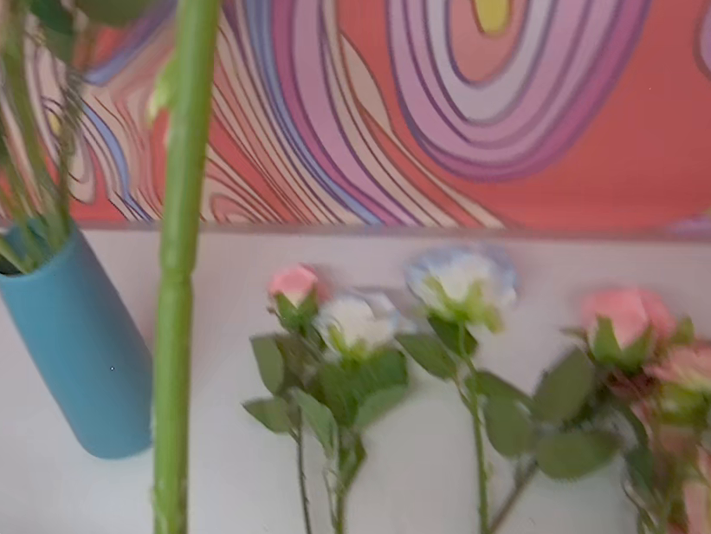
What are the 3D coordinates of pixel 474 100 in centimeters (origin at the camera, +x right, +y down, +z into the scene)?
(9.7, -14.0, 61.3)

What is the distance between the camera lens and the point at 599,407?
512 millimetres

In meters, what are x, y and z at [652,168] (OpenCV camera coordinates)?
(0.245, -0.077, 0.637)

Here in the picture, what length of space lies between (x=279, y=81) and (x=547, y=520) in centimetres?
43.2

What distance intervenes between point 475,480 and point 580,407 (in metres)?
0.093

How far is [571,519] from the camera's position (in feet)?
1.534

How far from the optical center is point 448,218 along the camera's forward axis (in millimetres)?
700

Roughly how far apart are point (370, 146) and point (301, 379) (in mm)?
251

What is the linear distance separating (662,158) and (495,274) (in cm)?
18.2

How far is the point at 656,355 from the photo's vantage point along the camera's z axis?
0.524 meters

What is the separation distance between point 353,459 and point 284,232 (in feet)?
1.008

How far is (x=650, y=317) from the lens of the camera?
0.539 meters

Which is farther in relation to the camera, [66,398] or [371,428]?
[371,428]

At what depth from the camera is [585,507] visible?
473 mm

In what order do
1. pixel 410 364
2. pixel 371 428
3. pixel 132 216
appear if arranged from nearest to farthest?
1. pixel 371 428
2. pixel 410 364
3. pixel 132 216

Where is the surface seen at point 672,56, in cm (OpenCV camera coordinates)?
(23.0, -15.0, 57.4)

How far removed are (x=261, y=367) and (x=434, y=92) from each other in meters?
0.292

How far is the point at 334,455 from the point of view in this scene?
1.639 feet

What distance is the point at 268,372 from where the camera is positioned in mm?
555

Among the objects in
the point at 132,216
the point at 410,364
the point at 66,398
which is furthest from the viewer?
the point at 132,216

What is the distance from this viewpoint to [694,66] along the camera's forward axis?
1.891ft

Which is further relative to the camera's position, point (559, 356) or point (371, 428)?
point (559, 356)

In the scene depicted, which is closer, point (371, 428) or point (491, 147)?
point (371, 428)
